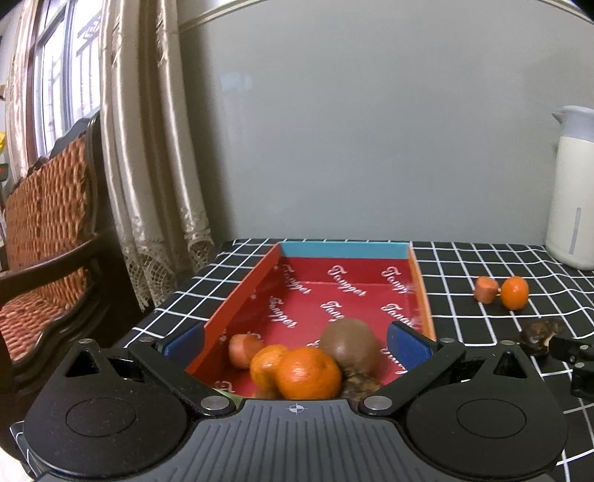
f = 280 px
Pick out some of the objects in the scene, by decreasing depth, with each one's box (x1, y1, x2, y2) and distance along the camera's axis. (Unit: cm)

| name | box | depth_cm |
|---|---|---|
| beige curtain | [100, 0, 212, 307] | 52.9 |
| red box | [187, 242, 435, 397] | 33.6 |
| orange fruit | [500, 276, 529, 311] | 23.8 |
| brown round fruit | [229, 334, 264, 369] | 21.9 |
| brown round fruit | [319, 318, 381, 375] | 19.2 |
| orange fruit | [249, 344, 289, 392] | 18.9 |
| dark brown mushroom | [340, 370, 382, 402] | 16.8 |
| orange fruit | [276, 346, 342, 400] | 16.0 |

